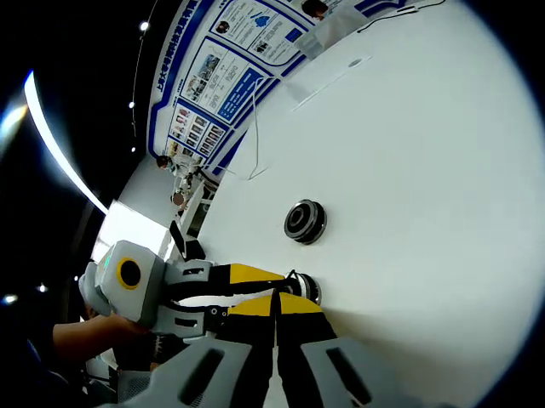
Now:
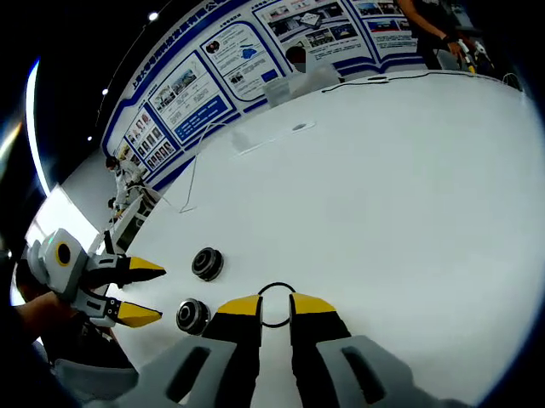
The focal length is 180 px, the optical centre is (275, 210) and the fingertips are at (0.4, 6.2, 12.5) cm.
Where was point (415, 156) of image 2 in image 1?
out of view
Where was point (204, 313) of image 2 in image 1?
[313, 288]
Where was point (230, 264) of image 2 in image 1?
[334, 216]
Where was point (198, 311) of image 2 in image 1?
[305, 287]
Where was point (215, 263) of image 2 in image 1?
[318, 217]
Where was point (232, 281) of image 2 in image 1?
[340, 238]
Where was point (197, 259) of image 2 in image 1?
[292, 218]
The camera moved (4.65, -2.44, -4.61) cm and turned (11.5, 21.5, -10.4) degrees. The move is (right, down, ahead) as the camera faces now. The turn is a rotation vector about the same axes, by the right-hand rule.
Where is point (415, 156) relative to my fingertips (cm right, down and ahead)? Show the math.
Match in image 1: out of view, so can't triangulate
Estimated depth ≈ 17.6 cm
Right of the camera ≈ 18.2 cm
Down from the camera ≈ -7.1 cm
Offset = (right, down, depth) - fingertips = (18.2, -7.1, 17.6) - (0.4, 6.2, 12.5) = (17.8, -13.3, 5.1) cm
Between the fingers? no
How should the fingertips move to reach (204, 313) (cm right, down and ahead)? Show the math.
Match in image 1: (313, 288)
Lens distortion: too large to triangulate
Estimated depth ≈ 15.6 cm
Right of the camera ≈ -7.5 cm
Down from the camera ≈ 10.8 cm
Offset = (right, down, depth) - fingertips = (-7.5, 10.8, 15.6) - (0.4, 6.2, 12.5) = (-7.9, 4.6, 3.1) cm
Between the fingers? no
